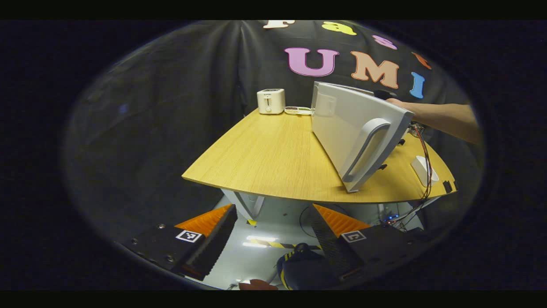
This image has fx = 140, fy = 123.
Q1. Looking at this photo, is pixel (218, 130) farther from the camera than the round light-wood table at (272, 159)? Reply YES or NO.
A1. YES

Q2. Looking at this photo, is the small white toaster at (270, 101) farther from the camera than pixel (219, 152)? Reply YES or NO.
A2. YES

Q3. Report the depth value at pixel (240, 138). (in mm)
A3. 509 mm, roughly.

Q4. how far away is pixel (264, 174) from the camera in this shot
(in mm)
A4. Around 352 mm.

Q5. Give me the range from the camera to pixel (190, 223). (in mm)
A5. About 86 mm from the camera.

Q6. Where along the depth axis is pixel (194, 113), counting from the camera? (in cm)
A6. Roughly 54.1 cm from the viewpoint.

